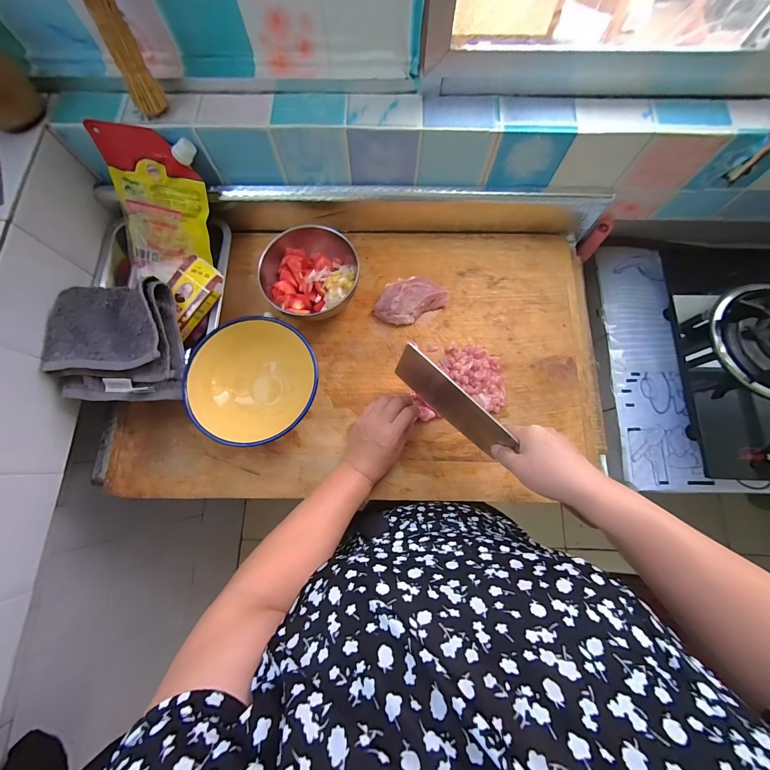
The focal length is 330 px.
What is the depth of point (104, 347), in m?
0.42
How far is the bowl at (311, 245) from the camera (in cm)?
51.9
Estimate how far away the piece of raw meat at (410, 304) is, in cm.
52.5
